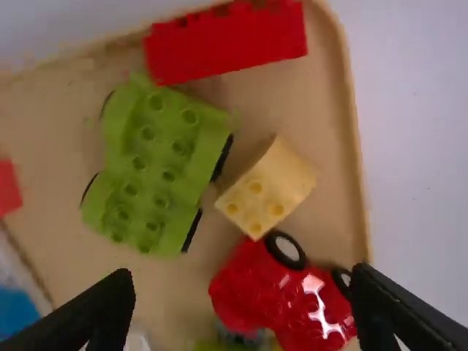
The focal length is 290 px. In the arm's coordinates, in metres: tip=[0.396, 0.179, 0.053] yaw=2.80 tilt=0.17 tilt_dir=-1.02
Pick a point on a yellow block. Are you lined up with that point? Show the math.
Yellow block: at (267, 189)
Where the gripper would land: (256, 209)
Offset right in the picture ≈ 0.005 m
Offset up in the picture ≈ 0.011 m
Picture right, in the arm's axes = (cos(yaw), sin(yaw)) = (cos(2.80), sin(2.80)) = (-0.942, 0.335)
Picture up, in the arm's axes = (-sin(yaw), cos(yaw)) = (-0.335, -0.942)
Move = offset right × picture right + offset up × picture up = 0.005 × (-0.942, 0.335) + 0.011 × (-0.335, -0.942) = (-0.008, -0.009) m
Goal = tip + move = (0.396, 0.179) + (-0.008, -0.009) = (0.388, 0.170) m
Length of the move = √((-0.008)² + (-0.009)²) = 0.012 m
Lined up (within 0.02 m)? 0.012 < 0.02, so yes
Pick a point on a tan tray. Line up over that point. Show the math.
Tan tray: at (355, 146)
Where the gripper would land: (256, 209)
Offset right in the picture ≈ 0.050 m
Offset up in the picture ≈ 0.029 m
Picture right, in the arm's axes = (cos(yaw), sin(yaw)) = (cos(2.80), sin(2.80)) = (-0.942, 0.335)
Picture up, in the arm's axes = (-sin(yaw), cos(yaw)) = (-0.335, -0.942)
Move = offset right × picture right + offset up × picture up = 0.050 × (-0.942, 0.335) + 0.029 × (-0.335, -0.942) = (-0.057, -0.011) m
Goal = tip + move = (0.396, 0.179) + (-0.057, -0.011) = (0.339, 0.168) m
Length of the move = √((-0.057)² + (-0.011)²) = 0.058 m
Lined up before moving (within 0.02 m)? 0.058 ≥ 0.02, so no
